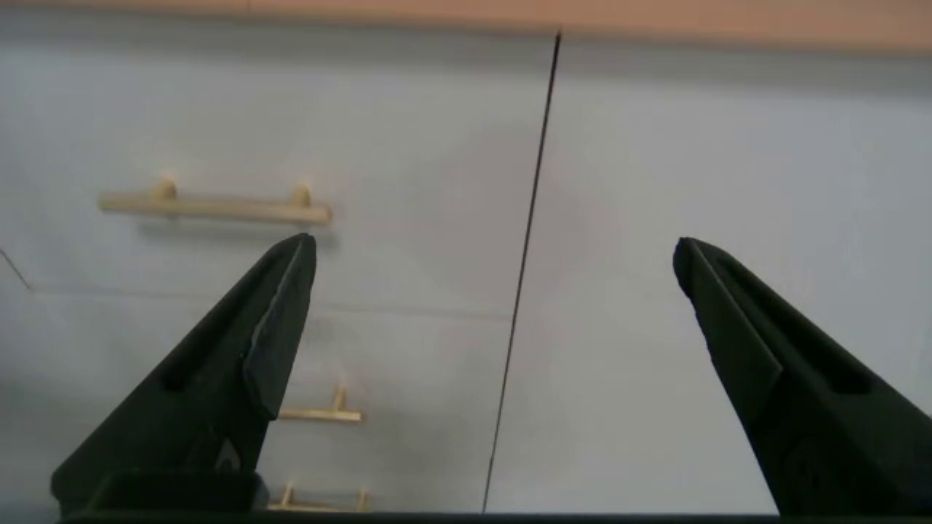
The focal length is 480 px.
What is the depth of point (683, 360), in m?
0.41
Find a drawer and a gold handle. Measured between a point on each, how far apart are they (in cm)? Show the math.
Drawer: at (386, 115), depth ~ 26.3 cm
Gold handle: at (156, 203), depth ~ 29.6 cm
Offset in the image plane ~ 15.6 cm
Depth offset = 29.6 - 26.3 = 3.3 cm
Total distance = sqrt(offset in the image plane**2 + depth offset**2) = sqrt(15.6**2 + 3.3**2) = 15.9 cm
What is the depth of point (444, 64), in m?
0.24
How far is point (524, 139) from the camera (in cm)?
27.1
